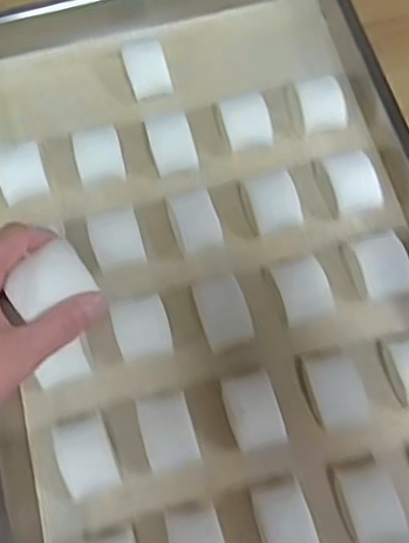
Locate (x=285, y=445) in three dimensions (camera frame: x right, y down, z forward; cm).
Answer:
(6.3, 13.6, 53.5)

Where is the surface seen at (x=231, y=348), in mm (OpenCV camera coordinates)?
(22, 61, 547)

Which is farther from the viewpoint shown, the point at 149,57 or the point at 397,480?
the point at 149,57

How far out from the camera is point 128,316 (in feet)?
1.790

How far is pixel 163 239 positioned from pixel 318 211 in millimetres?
140

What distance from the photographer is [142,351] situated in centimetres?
54.4

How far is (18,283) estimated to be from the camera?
14.77 inches

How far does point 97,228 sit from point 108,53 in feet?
0.663

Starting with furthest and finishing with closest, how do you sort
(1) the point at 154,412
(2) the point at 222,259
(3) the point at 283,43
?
(3) the point at 283,43
(2) the point at 222,259
(1) the point at 154,412

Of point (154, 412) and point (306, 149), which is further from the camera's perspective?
point (306, 149)

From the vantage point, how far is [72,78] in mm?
660

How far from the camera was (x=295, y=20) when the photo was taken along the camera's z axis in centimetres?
67.9

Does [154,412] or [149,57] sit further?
[149,57]

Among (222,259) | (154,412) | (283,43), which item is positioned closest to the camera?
(154,412)

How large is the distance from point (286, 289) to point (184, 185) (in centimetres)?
14.3

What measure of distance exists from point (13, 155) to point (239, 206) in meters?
0.204

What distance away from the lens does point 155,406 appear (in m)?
0.518

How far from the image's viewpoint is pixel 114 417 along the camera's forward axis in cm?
53.8

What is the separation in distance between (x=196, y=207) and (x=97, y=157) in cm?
10.2

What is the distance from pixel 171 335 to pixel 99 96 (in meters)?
0.251

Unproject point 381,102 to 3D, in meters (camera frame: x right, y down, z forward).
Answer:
(0.157, -0.150, 0.605)

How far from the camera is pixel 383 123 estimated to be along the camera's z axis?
60.3 centimetres

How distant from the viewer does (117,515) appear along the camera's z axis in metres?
0.516
